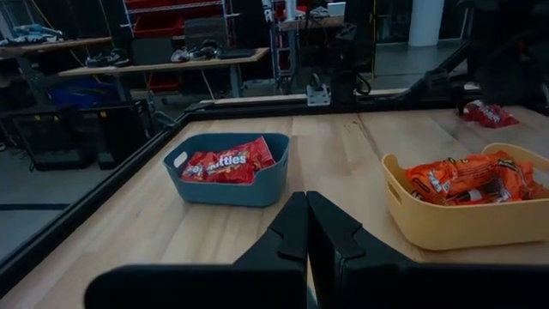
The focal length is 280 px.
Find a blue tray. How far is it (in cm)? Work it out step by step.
Position in the image: (258, 194)
Opposite edges: (167, 169), (286, 169)
Size in the image = 286 - 167 = 119 px
Physical size ~ 14.5 cm
Depth = focal length * physical size / size in the image = 280 * 14.5 / 119 = 34.1 cm
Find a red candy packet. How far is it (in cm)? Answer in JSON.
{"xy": [489, 115], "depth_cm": 49.1}
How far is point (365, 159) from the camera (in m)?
0.426
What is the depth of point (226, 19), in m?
2.990
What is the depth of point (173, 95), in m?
3.532
